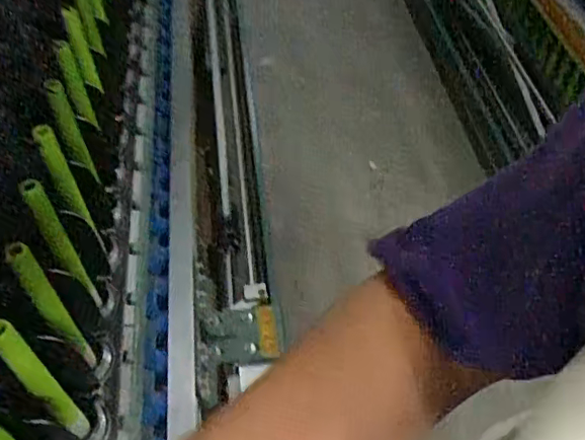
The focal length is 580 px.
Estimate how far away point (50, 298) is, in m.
0.51
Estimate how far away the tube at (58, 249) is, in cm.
56.7
